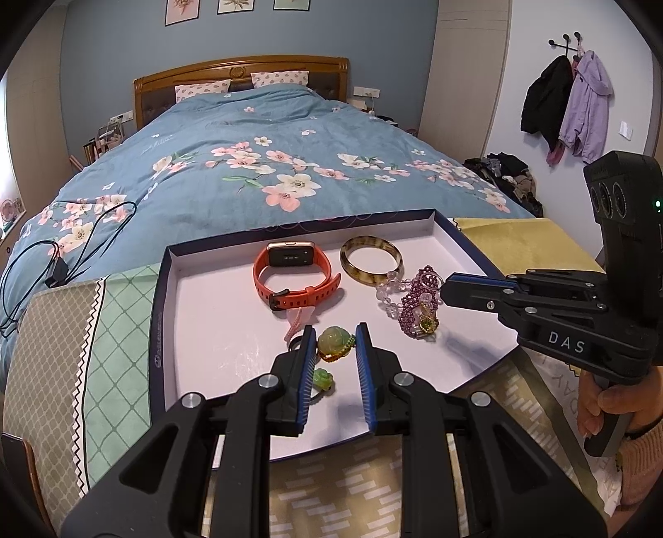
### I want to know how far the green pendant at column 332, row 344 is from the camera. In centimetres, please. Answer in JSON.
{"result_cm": 11.9}

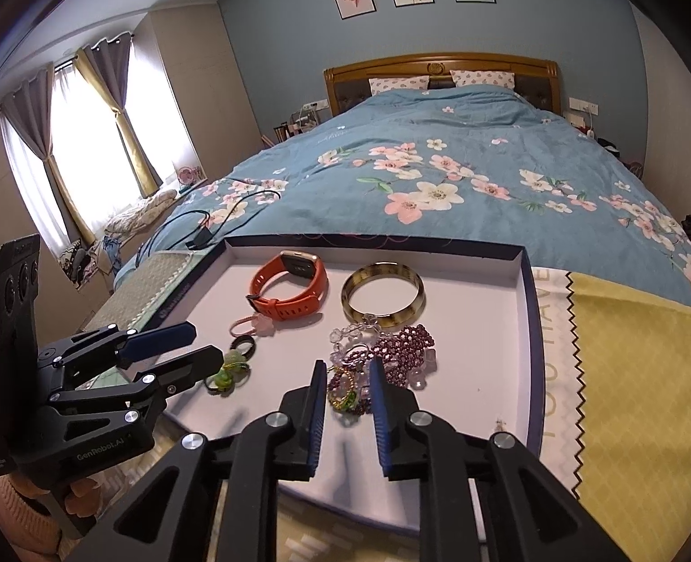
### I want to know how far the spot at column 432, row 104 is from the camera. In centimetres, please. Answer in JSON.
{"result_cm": 133.0}

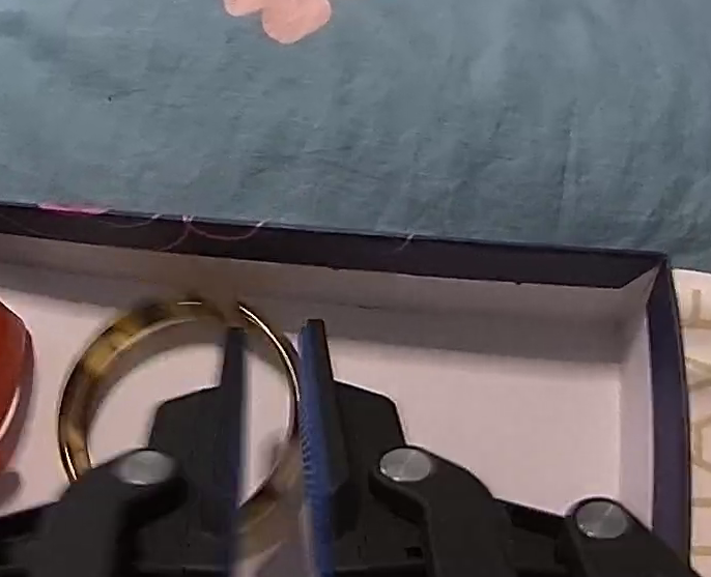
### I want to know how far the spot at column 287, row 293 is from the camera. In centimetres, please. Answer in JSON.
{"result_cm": 15.3}

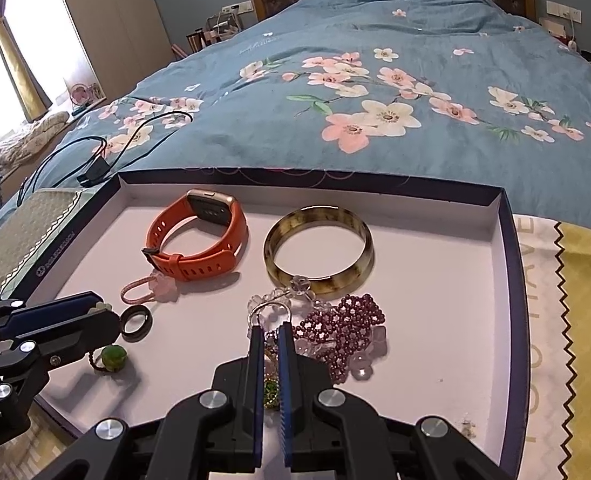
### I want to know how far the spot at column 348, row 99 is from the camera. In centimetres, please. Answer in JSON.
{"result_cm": 46.5}

